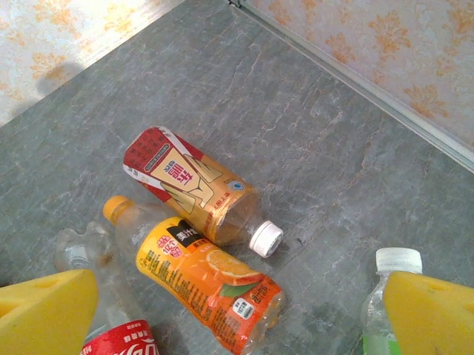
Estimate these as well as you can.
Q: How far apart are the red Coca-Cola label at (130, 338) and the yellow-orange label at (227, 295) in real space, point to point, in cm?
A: 9
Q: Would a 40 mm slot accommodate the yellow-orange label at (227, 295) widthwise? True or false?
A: false
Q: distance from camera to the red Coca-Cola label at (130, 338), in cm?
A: 24
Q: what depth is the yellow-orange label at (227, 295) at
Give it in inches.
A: 9
